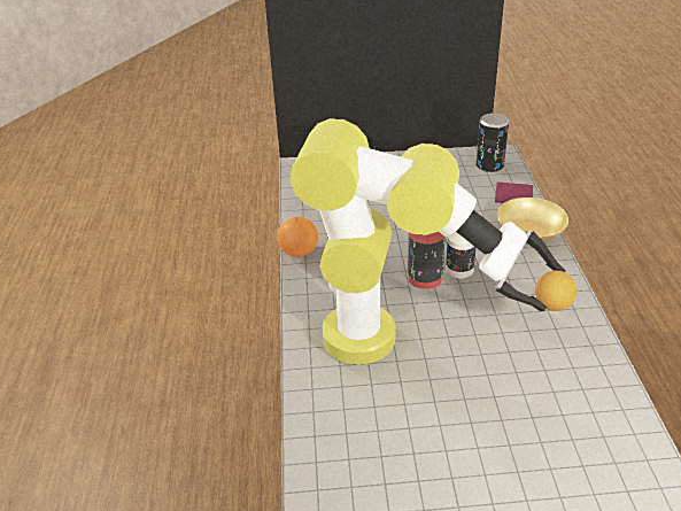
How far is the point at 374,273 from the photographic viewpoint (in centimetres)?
111.5

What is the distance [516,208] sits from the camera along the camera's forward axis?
154.7 cm

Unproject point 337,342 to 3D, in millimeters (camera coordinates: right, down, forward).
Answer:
(-5, 144, 1223)

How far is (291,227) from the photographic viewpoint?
4.693 ft

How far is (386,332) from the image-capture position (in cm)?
123.9

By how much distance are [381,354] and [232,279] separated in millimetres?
1527

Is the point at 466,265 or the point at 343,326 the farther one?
the point at 466,265

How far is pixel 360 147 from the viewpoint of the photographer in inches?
41.82

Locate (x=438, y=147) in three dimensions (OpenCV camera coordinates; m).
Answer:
(0.145, -0.161, 1.096)

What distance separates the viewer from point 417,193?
1.04m

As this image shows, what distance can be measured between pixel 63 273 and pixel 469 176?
169.4cm

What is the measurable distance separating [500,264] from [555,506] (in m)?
0.35

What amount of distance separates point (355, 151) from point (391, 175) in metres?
0.06

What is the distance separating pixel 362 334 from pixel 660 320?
5.208 feet

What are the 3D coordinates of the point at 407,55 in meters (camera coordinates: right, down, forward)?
(0.175, -0.523, 1.933)

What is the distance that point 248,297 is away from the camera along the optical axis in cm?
259.6

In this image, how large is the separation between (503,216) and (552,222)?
0.336 ft

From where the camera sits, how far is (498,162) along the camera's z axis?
169.1 centimetres

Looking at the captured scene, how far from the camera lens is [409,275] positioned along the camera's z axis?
1.39 m
